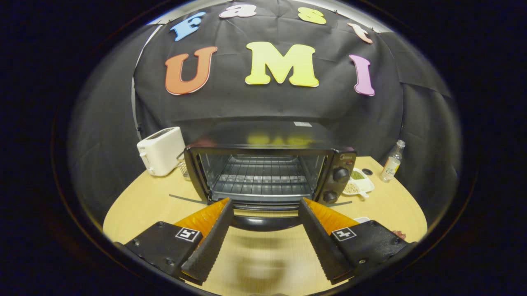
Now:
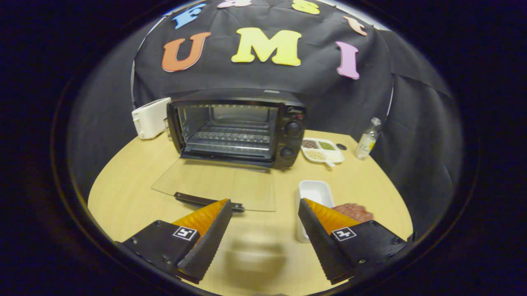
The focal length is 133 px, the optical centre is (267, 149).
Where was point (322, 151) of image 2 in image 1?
[353, 182]
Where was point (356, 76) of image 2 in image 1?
[372, 92]
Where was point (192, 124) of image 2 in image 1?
[216, 168]
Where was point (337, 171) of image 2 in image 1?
[369, 199]
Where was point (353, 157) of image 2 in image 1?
[379, 180]
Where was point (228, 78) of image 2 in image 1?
[243, 104]
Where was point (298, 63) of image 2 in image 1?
[316, 84]
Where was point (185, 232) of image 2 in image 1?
on the gripper
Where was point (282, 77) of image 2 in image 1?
[302, 100]
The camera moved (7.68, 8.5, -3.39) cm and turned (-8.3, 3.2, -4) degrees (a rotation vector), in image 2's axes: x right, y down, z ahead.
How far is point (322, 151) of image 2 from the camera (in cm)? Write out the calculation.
Same point in image 1: (353, 182)
Lens distortion: too large to triangulate
Depth by eye ≈ 43.6 cm
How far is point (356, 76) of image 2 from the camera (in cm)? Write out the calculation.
Same point in image 1: (372, 92)
Lens distortion: too large to triangulate
Depth by eye ≈ 50.3 cm
